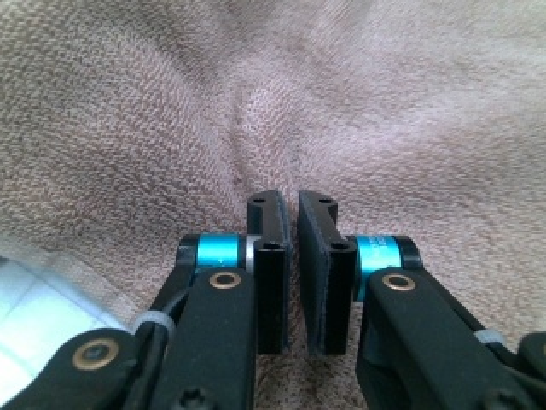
Prompt: Tell me the distance between the camera and the spot at (166, 381). Report lengths in mm. Format: JSON
Response: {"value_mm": 48}

Prompt: The spot at (434, 81) and the towel near (103, 111): which is further from the camera? Format: JSON
Response: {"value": "spot at (434, 81)"}

Prompt: how much behind the spot at (46, 292) is the spot at (446, 137)
Report lengths in mm. Format: JSON
Response: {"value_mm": 52}

Prompt: Tell me if the spot at (307, 374) is farther away than the spot at (473, 43). Format: JSON
Response: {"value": false}

Prompt: How far off is the spot at (7, 103) from whoever took this picture? Report lengths in mm. Format: JSON
Response: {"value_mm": 88}

